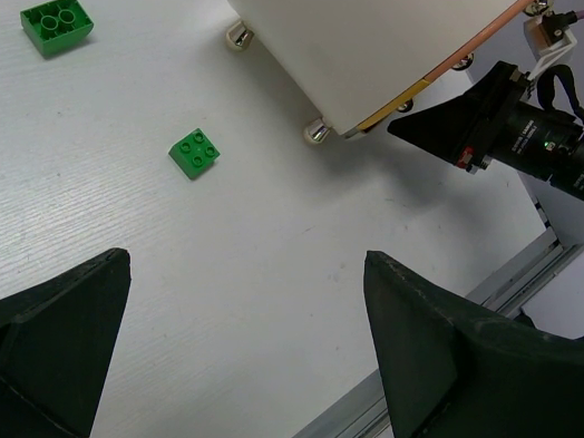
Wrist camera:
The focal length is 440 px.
Is the spot at (312, 251) less than 18 cm away from where the picture was taken?
no
Which one is closer to the lens, the spot at (432, 417) or the spot at (283, 297), in this image?
the spot at (432, 417)
Where along the depth axis is the spot at (29, 35), counting from the camera? Roughly is fine.
approximately 35 cm
Report the depth value at the spot at (99, 325). Roughly is fine.
approximately 12 cm
What distance separates the spot at (348, 98) from the spot at (432, 417)? Roughly is fine.
approximately 30 cm
Estimate, in the real 3D scene, the distance from the spot at (29, 35) to the spot at (283, 297). Roughly is fine.
approximately 32 cm
For this image, determine the depth of the spot at (420, 70). Roughly is fine.
approximately 31 cm
How far off is the spot at (348, 98) from whoever took this picture? Roughly is fine.
approximately 36 cm
